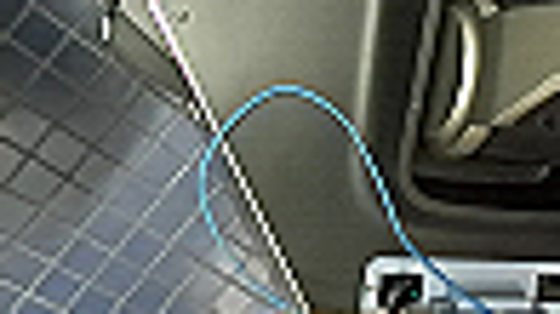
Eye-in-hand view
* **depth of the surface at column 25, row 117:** 672 millimetres
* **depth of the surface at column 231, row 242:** 749 millimetres
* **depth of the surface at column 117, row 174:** 706 millimetres
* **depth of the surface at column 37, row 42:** 652 millimetres
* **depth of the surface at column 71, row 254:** 722 millimetres
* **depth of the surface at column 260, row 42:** 386 millimetres
